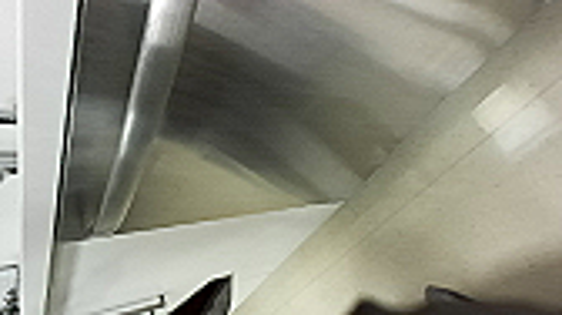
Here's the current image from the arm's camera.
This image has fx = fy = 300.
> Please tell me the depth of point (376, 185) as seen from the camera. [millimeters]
Looks like 948 mm.
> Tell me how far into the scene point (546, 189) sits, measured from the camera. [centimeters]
Looks like 65.0 cm.
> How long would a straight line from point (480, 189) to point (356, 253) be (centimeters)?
Roughly 42.9 cm in a straight line.
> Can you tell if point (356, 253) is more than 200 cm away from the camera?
Nope.
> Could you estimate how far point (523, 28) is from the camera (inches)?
Roughly 26.9 in from the viewpoint.
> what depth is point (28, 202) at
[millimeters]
360 mm, roughly.
